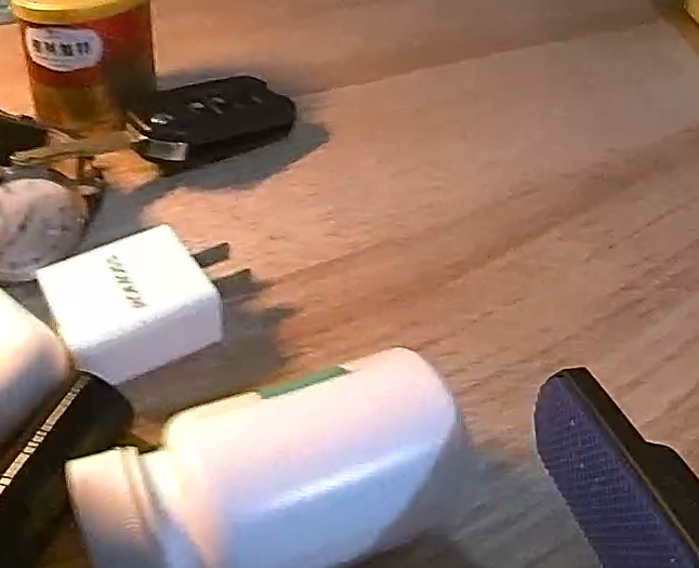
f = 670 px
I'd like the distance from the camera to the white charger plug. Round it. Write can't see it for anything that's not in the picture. ~7 inches
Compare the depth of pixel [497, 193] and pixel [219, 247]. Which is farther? pixel [497, 193]
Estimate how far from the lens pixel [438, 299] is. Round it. ~8 inches
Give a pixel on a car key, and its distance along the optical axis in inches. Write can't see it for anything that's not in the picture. [213, 116], 9 inches
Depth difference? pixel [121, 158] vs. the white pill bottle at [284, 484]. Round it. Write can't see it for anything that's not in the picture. ~5 inches
